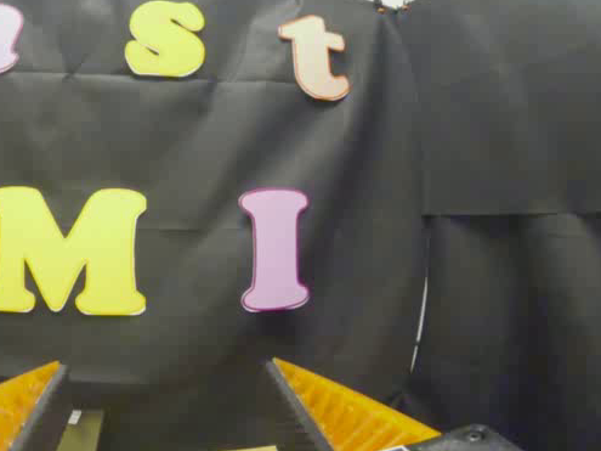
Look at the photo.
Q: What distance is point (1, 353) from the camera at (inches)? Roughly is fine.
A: approx. 24 in
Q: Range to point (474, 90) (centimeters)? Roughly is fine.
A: approx. 86 cm
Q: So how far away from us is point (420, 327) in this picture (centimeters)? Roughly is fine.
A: approx. 99 cm
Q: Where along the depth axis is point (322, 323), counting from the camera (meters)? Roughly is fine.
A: approx. 0.90 m
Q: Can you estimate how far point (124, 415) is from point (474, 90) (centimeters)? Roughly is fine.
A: approx. 119 cm
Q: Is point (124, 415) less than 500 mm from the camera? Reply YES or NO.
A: NO
